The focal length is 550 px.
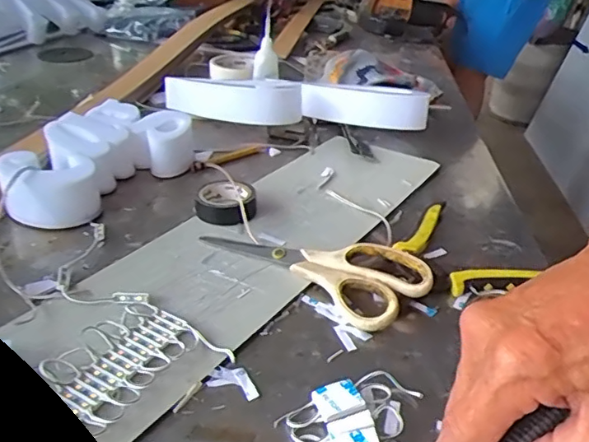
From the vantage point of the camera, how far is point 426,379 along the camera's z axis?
1.164 ft

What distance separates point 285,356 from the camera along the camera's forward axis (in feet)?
1.193

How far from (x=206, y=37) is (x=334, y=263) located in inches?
27.16

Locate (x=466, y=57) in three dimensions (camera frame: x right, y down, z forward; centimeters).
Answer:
(54.1, -51.5, 173.3)

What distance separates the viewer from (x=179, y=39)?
0.953 m

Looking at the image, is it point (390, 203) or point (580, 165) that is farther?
point (580, 165)

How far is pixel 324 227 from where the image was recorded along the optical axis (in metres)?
0.503

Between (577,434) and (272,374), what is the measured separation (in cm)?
18.0

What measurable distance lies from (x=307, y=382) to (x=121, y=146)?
31.8 centimetres

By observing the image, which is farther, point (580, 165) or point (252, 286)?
point (580, 165)

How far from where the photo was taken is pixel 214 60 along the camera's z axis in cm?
88.0

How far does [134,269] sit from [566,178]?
219.1 cm

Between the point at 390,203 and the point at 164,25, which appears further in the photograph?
the point at 164,25

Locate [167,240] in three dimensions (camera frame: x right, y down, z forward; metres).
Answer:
(-0.108, 0.017, 0.469)

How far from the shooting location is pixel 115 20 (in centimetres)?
108.3

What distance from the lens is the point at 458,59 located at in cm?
174.2

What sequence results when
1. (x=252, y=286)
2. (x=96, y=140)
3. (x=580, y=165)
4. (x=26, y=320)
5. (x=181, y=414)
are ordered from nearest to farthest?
(x=181, y=414) < (x=26, y=320) < (x=252, y=286) < (x=96, y=140) < (x=580, y=165)

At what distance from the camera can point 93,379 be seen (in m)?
0.327

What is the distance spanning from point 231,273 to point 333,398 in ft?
0.474

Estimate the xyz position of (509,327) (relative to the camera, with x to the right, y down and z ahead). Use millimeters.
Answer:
(90, 44, 231)

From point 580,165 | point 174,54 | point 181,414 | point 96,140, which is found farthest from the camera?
point 580,165

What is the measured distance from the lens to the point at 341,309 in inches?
15.76

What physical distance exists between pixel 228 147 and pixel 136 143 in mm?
122
